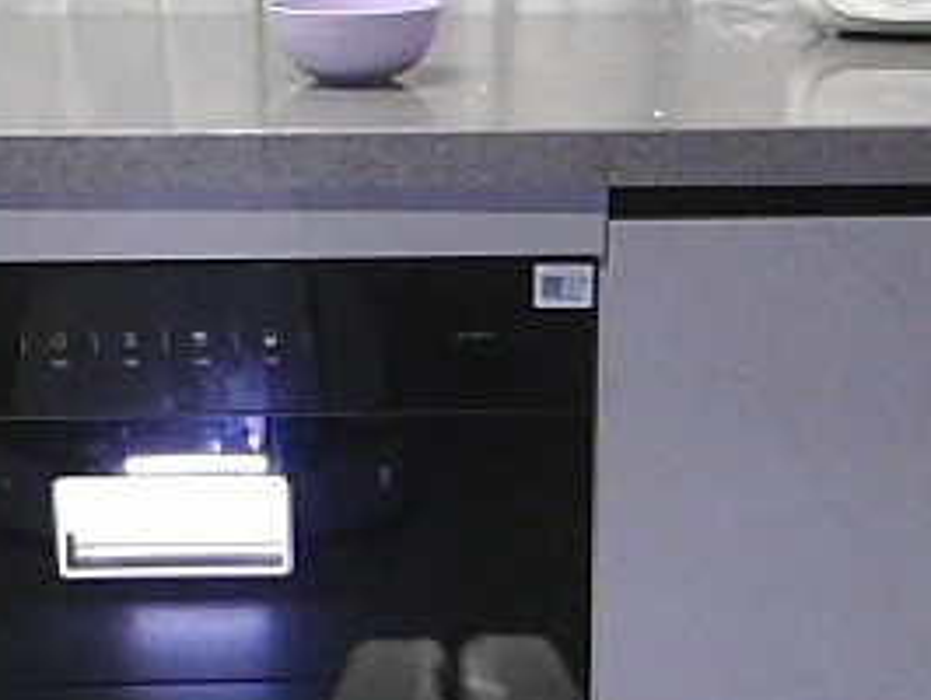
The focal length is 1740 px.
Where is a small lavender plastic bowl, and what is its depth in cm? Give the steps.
Pixel: (337, 36)
Opposite edges: (278, 38), (432, 38)
Size in the image = 432 − 278 = 154 px
Real size ≈ 11.2 cm
Depth = focal length × real size / size in the image = 1740 × 11.2 / 154 = 126.5 cm
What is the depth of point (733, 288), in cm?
116.6
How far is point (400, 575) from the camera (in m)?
1.231
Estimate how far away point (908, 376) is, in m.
1.187
